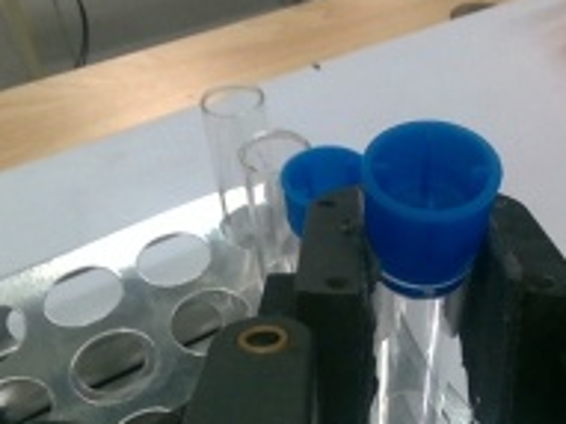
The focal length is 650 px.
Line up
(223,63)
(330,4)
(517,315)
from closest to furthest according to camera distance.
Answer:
(517,315) → (223,63) → (330,4)

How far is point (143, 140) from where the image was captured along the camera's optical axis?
0.33 m

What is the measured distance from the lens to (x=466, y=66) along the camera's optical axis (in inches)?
14.28

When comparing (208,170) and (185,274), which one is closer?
(185,274)

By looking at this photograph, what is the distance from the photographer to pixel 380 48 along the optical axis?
14.89 inches

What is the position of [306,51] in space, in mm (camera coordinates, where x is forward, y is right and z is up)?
(417, 16, 103)

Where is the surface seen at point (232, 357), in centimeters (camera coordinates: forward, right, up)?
(6.9, -0.5, -1.6)

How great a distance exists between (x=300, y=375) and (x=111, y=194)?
246 mm

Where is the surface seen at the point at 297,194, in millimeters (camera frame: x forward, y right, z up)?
(97, 3, 3)

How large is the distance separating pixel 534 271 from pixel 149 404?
0.09 m

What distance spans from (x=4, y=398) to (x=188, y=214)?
6.4 cm

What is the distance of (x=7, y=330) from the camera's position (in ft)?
0.51

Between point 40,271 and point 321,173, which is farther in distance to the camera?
point 40,271

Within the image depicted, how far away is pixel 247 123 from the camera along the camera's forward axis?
14.1cm

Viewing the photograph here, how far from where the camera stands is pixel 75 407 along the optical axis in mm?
140

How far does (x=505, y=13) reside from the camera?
403 mm

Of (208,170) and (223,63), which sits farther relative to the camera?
(223,63)

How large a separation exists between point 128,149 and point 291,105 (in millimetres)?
86

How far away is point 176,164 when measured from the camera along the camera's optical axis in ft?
1.02

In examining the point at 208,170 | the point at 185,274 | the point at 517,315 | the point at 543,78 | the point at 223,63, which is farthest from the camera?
the point at 223,63

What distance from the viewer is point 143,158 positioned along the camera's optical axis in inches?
12.41

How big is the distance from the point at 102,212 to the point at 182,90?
12.5cm

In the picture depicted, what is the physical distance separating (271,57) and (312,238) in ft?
1.11
